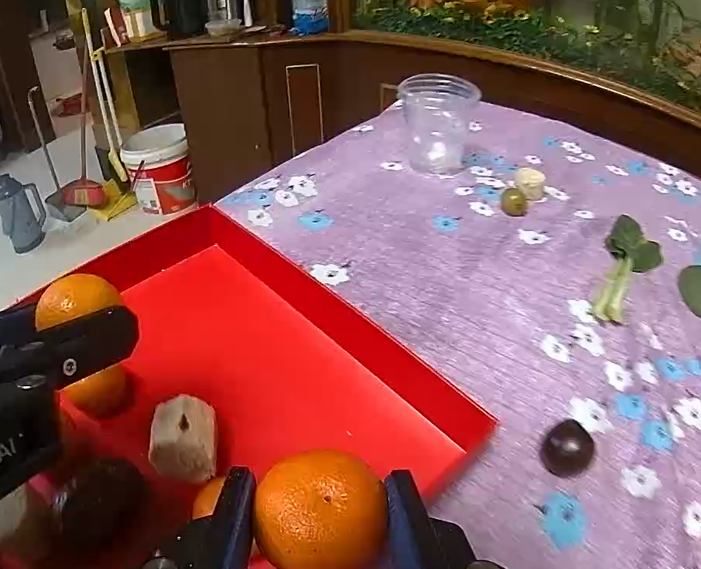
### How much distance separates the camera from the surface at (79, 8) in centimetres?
It's about 158.0 cm away.

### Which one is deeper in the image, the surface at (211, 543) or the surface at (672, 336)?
the surface at (672, 336)

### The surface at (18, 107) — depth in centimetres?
The camera is 267.2 cm from the surface at (18, 107).

